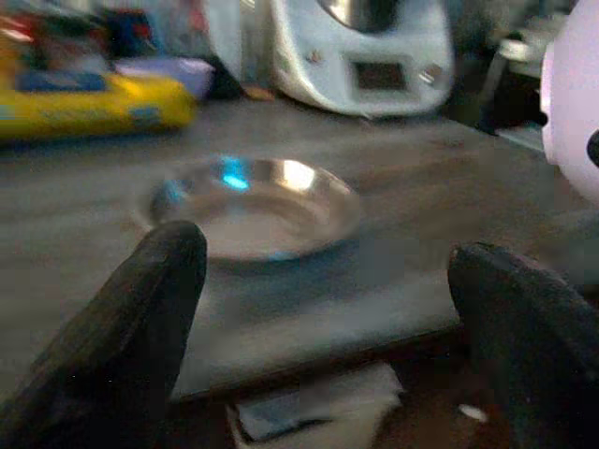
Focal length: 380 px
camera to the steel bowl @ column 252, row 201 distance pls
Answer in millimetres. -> 308 mm
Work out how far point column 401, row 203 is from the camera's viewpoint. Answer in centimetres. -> 33.2 cm
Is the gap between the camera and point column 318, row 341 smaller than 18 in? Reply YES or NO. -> YES
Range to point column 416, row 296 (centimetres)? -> 22.9 cm
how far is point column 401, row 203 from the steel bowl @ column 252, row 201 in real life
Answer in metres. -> 0.130 m
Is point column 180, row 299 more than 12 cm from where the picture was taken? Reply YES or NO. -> NO
